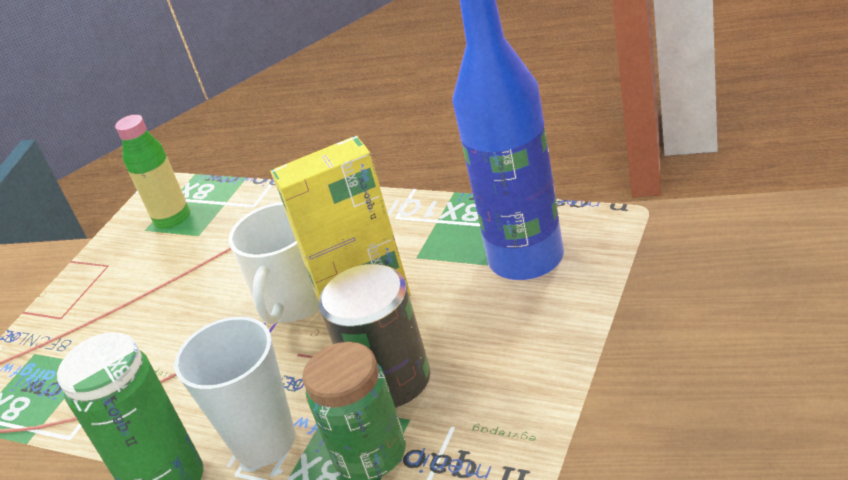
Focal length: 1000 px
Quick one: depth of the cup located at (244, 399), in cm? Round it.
78 cm

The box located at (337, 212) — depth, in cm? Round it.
89 cm

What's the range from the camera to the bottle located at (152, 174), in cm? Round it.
111 cm

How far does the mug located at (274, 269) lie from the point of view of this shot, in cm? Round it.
94 cm

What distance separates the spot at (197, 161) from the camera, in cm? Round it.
314 cm

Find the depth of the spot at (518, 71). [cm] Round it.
85 cm

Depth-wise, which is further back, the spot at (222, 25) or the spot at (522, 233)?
The spot at (222, 25)

